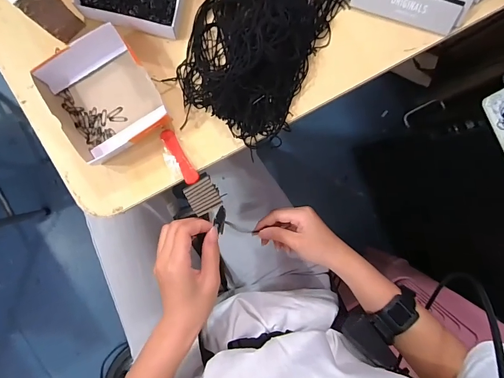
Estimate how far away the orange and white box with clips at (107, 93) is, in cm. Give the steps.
Endpoints: (67, 46), (132, 144)
Real size ≈ 12.4 cm
Apparent size = √((132 - 67)² + (144 - 46)²) = 118 px
Focal length ≈ 320 px
Depth = focal length · real size / apparent size = 320 · 12.4 / 118 = 33.6 cm
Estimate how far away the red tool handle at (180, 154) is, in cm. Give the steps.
Endpoints: (165, 129), (194, 183)
Real size ≈ 6.8 cm
Apparent size = √((194 - 165)² + (183 - 129)²) = 61 px
Depth = focal length · real size / apparent size = 320 · 6.8 / 61 = 35.7 cm
